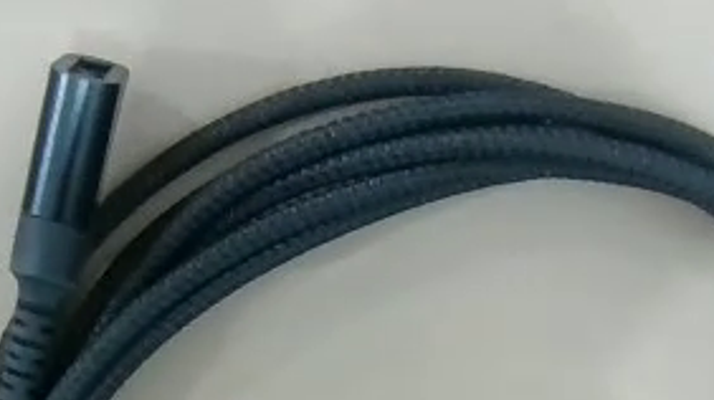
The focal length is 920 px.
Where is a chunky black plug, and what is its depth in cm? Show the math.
Position in the image: (82, 87)
Edge pixels: (18, 225), (90, 241)
Size in the image = √((90 - 18)² + (241 - 225)²) = 74 px
Actual size ≈ 1.0 cm
Distance = focal length · actual size / size in the image = 920 · 1.0 / 74 = 12.4 cm
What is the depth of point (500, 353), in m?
0.151
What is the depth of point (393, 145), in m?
0.130
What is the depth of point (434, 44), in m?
0.135
